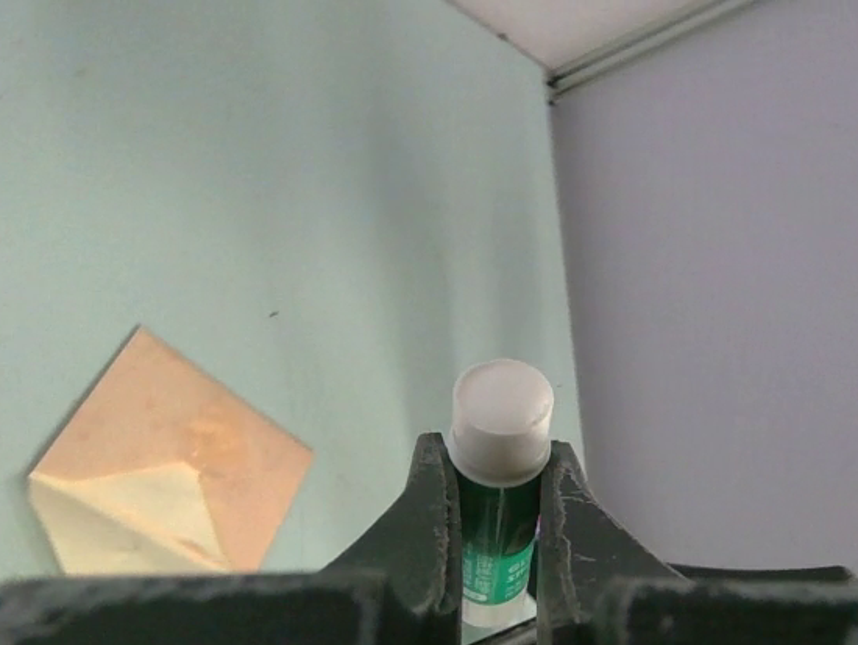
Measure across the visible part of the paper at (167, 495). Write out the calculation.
Actual size ≈ 16.0 cm
Endpoints: (67, 423), (259, 562)
Size in the image = √((259 - 67)² + (562 - 423)²) = 237 px
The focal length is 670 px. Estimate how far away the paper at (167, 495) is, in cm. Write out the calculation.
Distance = focal length × actual size / size in the image = 670 × 16.0 / 237 = 45.2 cm
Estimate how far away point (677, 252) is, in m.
0.890
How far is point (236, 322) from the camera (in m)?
0.504
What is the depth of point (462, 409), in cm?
11.5
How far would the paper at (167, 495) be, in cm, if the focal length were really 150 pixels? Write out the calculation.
Distance = focal length × actual size / size in the image = 150 × 16.0 / 237 = 10.1 cm
